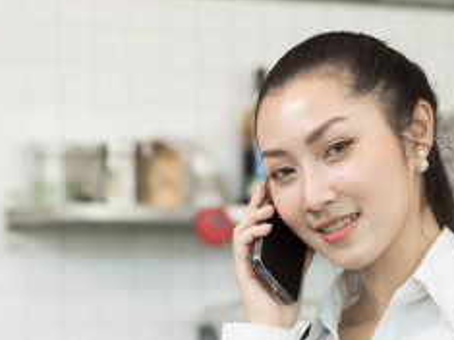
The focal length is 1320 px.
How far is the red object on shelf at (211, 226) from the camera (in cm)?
329.1
